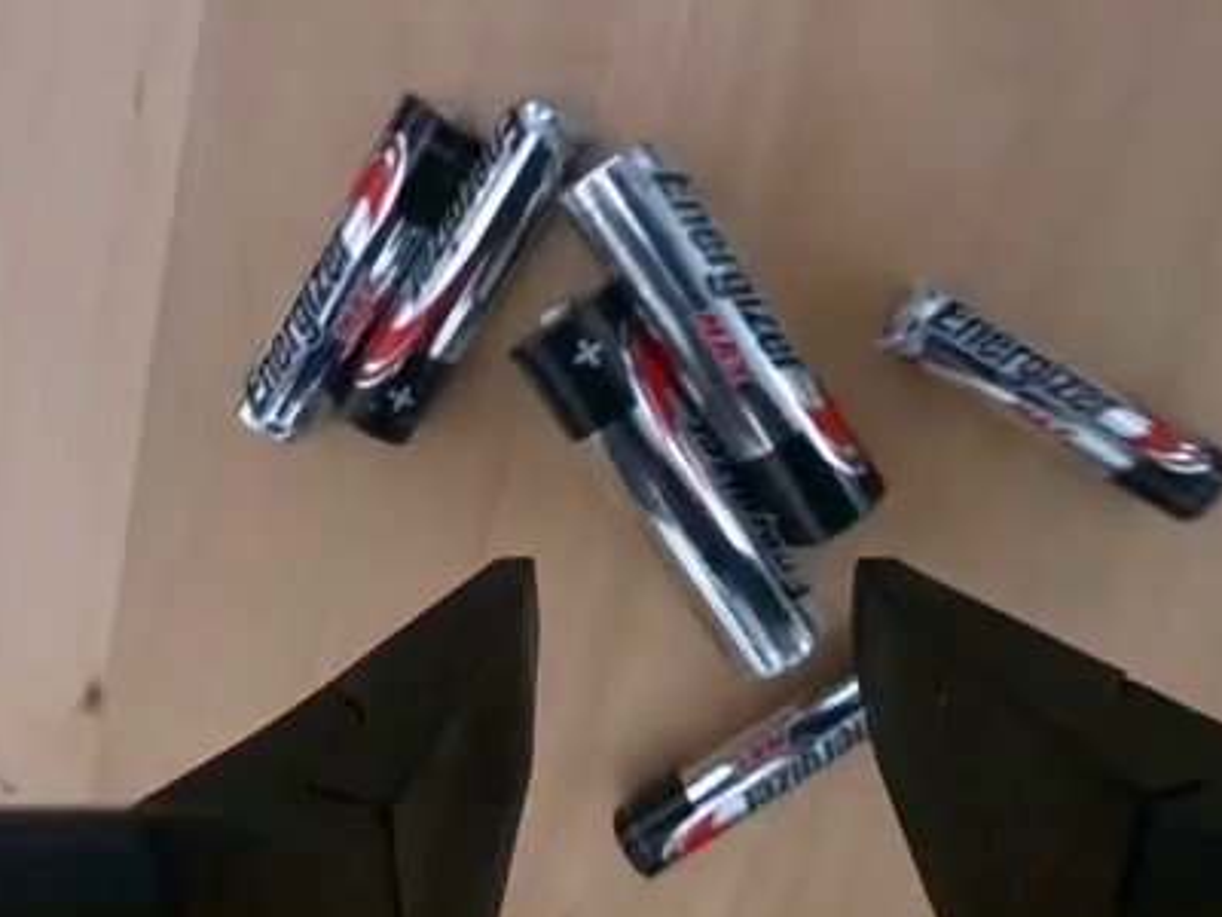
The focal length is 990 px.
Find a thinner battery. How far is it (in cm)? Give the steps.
Location: (597, 365)
Edges: (556, 306), (802, 660)
Apparent span = √((802 - 556)² + (660 - 306)²) = 431 px
Actual span ≈ 5.0 cm
Distance from the camera = focal length · actual span / apparent span = 990 · 5.0 / 431 = 11.5 cm
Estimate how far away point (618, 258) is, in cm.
10.8
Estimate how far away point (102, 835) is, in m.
0.03
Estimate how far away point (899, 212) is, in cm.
11.4
